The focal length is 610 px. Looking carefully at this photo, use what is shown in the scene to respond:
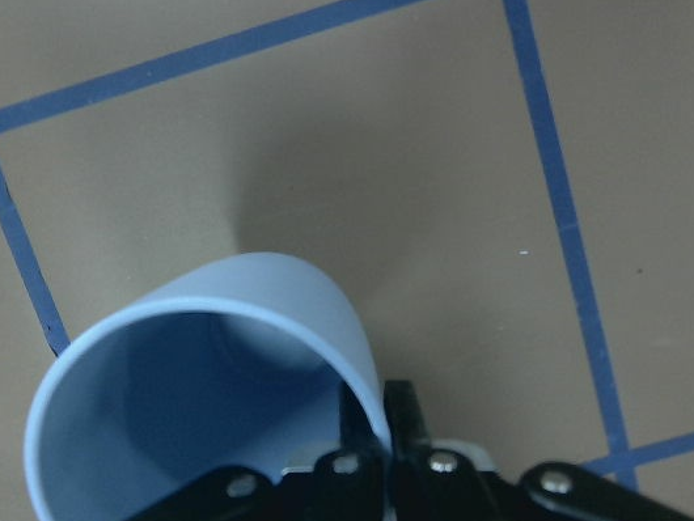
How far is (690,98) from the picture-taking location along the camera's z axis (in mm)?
266

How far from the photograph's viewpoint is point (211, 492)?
10.2cm

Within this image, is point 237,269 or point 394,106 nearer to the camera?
point 237,269

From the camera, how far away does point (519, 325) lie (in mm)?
286

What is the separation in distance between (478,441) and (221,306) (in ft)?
0.657

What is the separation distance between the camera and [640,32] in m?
0.260

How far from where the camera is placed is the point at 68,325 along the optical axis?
0.282 m

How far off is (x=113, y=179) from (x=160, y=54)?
5.8 cm

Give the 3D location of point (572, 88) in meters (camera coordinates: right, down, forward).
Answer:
(0.097, -0.074, 0.265)

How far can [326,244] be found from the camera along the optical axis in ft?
0.908

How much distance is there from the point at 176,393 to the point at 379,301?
0.347 ft

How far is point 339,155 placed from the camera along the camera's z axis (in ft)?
0.882

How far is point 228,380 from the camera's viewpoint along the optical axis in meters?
0.250

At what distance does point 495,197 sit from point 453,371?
0.084m

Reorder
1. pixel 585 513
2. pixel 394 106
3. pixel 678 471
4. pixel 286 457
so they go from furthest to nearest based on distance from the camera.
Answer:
1. pixel 678 471
2. pixel 394 106
3. pixel 286 457
4. pixel 585 513

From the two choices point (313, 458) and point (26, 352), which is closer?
point (313, 458)

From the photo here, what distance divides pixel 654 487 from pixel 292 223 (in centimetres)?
22.0

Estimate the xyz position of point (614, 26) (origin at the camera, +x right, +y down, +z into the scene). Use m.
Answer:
(0.113, -0.098, 0.260)

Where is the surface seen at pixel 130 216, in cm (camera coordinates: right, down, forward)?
(-9.7, -2.0, 27.3)

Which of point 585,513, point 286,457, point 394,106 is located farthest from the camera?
point 394,106

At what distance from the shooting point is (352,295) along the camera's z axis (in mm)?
282

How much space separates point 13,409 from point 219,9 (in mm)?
209

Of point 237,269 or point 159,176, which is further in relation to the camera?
point 159,176
